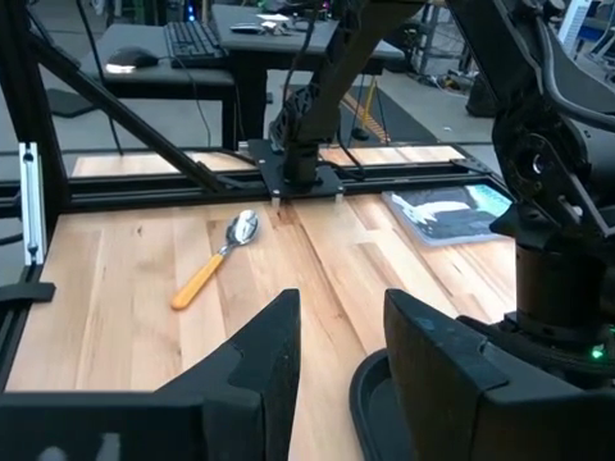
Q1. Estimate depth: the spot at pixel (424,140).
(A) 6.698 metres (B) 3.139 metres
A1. B

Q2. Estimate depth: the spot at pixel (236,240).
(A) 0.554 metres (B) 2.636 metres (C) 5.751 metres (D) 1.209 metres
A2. A

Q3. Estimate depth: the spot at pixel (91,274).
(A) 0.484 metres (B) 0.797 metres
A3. A

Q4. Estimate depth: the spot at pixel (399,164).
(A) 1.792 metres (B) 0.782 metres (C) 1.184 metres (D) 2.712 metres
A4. B

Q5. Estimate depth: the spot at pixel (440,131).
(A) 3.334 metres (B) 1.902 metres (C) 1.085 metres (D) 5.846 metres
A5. A

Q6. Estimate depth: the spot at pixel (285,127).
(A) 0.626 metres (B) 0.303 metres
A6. A

